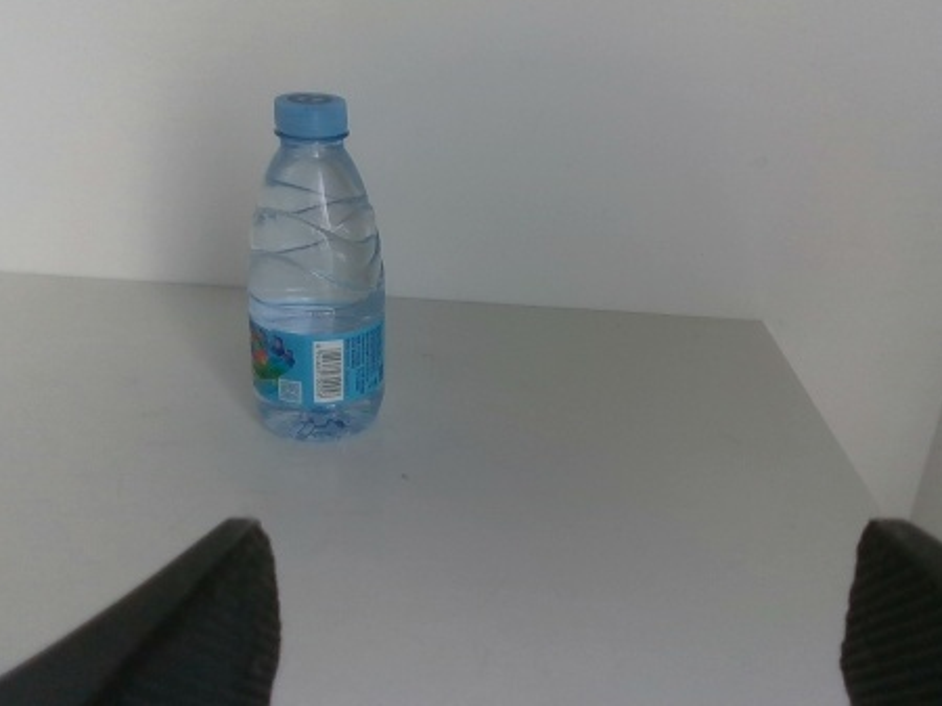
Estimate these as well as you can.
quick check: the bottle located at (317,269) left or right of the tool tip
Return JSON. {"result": "left"}
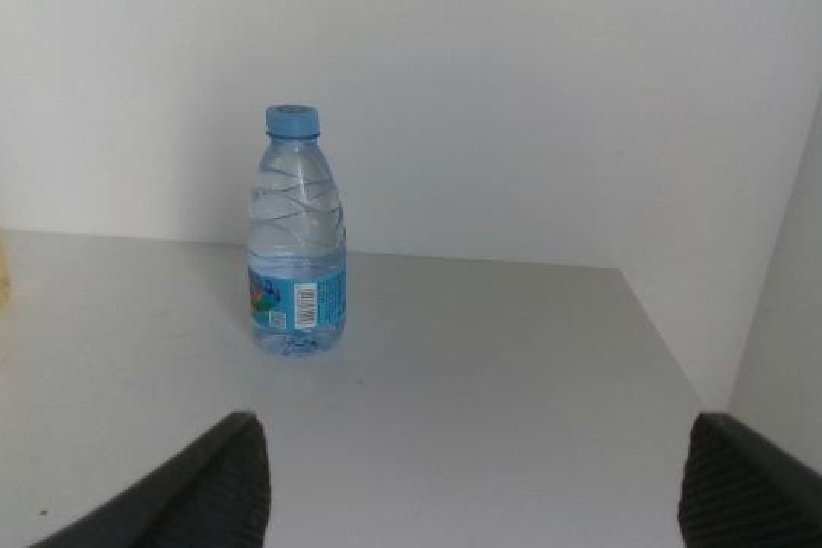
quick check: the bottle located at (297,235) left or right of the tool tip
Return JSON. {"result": "left"}
